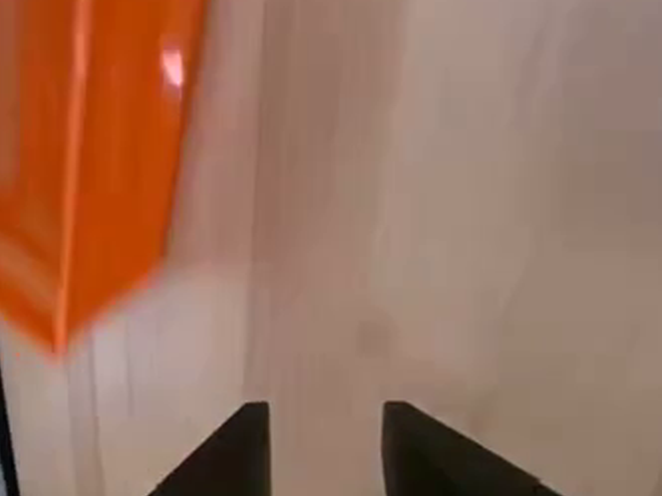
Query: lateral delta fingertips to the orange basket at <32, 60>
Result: left 11.0 cm
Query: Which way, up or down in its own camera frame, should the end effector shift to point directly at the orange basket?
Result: up
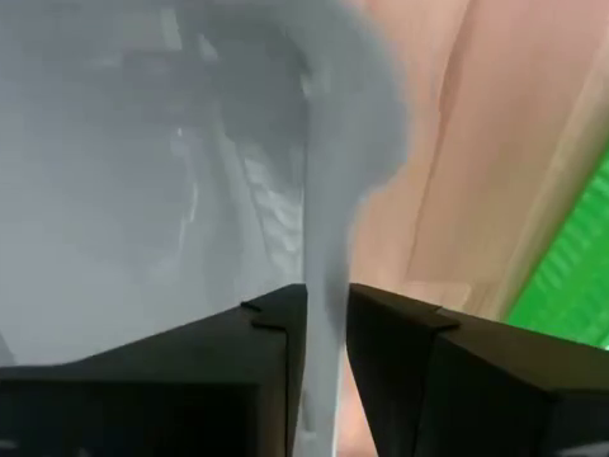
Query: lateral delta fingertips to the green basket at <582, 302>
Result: right 11.0 cm
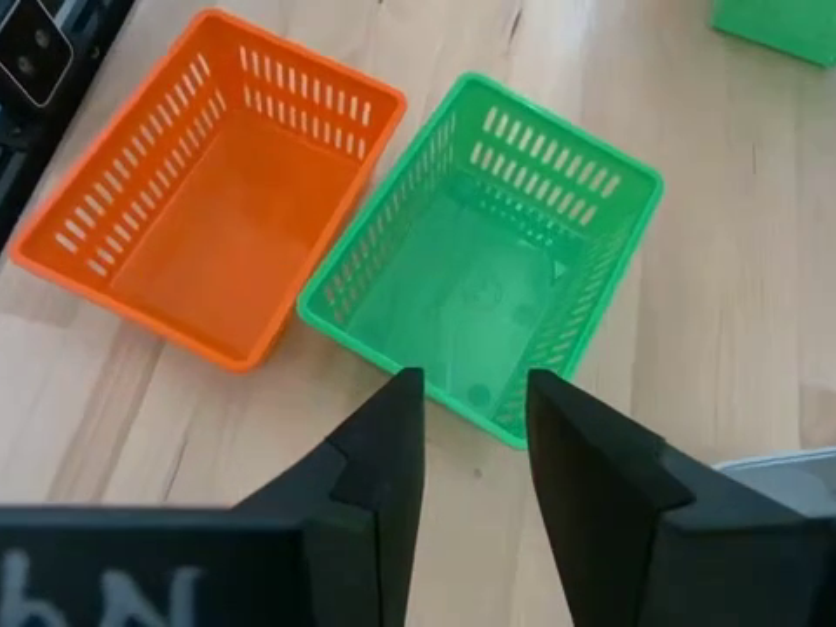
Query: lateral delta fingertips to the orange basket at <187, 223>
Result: left 13.2 cm
